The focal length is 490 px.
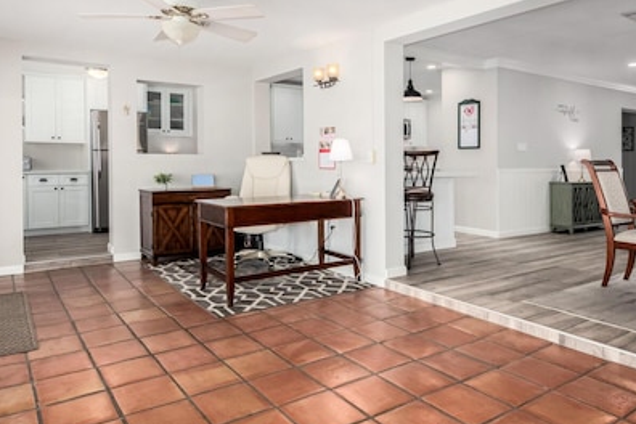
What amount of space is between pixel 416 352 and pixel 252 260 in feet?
9.19

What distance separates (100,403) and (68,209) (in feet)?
18.4

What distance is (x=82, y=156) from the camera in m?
7.58

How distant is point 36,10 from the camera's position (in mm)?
3774

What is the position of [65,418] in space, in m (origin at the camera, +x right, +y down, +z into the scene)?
(-1.13, 0.91, 2.22)

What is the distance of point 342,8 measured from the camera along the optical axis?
388 cm

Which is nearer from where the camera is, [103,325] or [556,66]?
[103,325]

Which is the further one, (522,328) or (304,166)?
(304,166)

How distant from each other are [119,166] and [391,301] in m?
3.40

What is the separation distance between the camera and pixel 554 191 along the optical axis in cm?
739

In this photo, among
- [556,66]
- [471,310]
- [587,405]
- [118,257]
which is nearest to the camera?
[587,405]

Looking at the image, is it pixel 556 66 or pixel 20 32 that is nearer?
pixel 20 32

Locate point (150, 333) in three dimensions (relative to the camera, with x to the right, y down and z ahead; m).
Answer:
(-1.12, 0.79, 3.29)

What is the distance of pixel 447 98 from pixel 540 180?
1.82 metres

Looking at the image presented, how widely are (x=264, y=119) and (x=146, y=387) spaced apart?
176 inches

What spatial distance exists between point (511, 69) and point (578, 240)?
2477 mm

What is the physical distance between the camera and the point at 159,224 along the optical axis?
5.29 m

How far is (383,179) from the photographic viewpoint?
14.8 feet

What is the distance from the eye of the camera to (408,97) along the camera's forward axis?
255 inches

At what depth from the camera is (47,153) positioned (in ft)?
24.2

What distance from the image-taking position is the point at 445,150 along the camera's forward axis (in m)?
7.61

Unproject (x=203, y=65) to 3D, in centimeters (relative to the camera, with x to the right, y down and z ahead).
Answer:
(-146, -186, 595)

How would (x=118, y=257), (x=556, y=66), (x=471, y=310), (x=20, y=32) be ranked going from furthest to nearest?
(x=556, y=66) → (x=118, y=257) → (x=20, y=32) → (x=471, y=310)
